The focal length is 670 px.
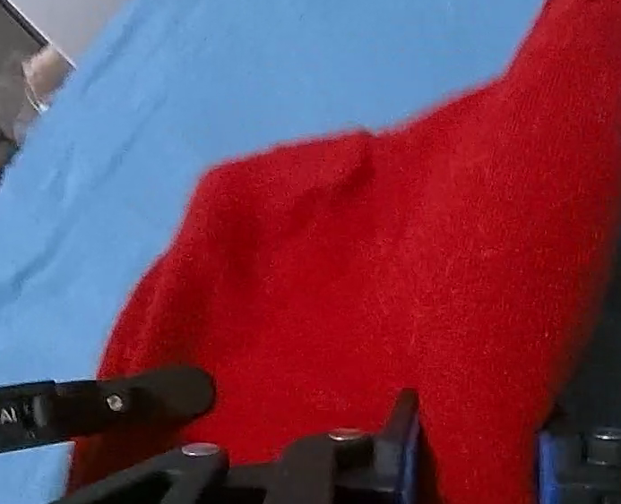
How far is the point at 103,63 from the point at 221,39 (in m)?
0.217

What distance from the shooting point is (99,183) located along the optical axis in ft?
1.578

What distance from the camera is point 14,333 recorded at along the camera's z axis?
1.386 ft

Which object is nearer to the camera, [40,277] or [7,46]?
[40,277]

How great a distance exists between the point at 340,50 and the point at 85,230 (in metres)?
0.209

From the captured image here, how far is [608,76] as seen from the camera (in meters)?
0.165

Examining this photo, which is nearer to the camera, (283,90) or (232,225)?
(232,225)

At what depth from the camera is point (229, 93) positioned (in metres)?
0.436

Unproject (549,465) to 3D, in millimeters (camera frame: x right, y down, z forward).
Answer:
(35, 33, 94)

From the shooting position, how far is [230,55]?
0.484 metres

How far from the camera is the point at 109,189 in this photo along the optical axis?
462 millimetres

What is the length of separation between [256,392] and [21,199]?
0.441 m

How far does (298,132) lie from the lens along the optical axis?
34.8cm

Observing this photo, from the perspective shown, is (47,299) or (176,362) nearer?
(176,362)

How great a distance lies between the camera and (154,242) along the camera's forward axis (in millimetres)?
371

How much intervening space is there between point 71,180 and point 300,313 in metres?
0.363

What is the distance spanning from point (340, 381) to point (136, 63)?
1.621 feet

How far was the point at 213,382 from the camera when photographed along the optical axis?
8.79 inches

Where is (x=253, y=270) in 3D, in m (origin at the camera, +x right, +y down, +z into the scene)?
(-0.021, 0.007, 0.240)

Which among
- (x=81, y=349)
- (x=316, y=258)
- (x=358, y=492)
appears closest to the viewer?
(x=358, y=492)

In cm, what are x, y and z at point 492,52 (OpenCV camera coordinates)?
(8.0, -9.2, 29.1)

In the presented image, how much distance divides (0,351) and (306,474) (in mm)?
398

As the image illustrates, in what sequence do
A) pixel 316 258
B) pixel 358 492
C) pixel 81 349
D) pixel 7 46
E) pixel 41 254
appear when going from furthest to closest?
pixel 7 46 → pixel 41 254 → pixel 81 349 → pixel 316 258 → pixel 358 492
